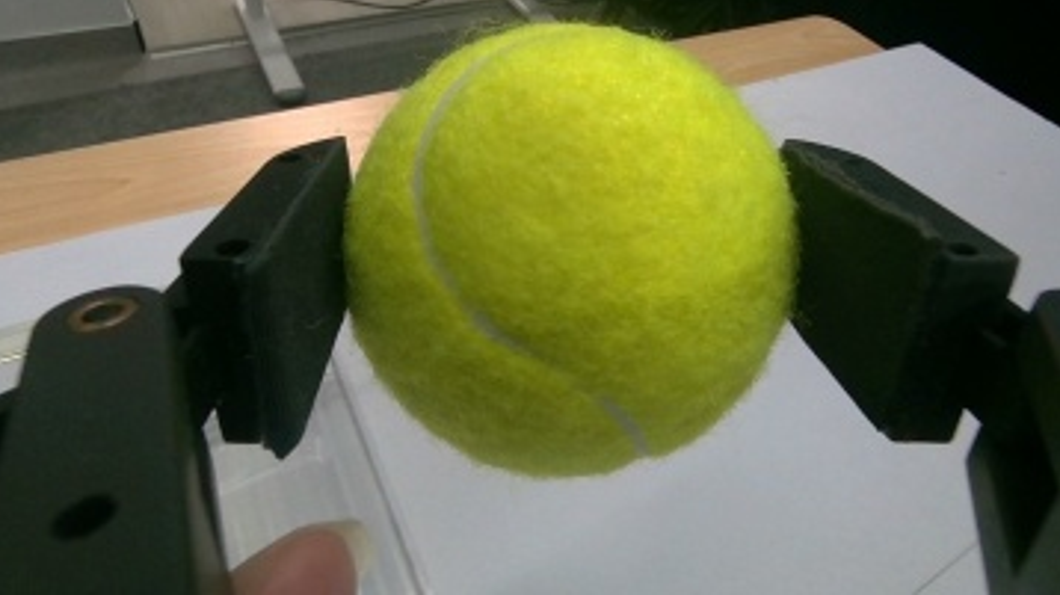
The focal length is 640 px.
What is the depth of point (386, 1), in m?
1.96
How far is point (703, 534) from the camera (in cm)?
24.5
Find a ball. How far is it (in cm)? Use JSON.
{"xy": [567, 241], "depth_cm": 8.4}
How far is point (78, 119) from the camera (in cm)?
138.9
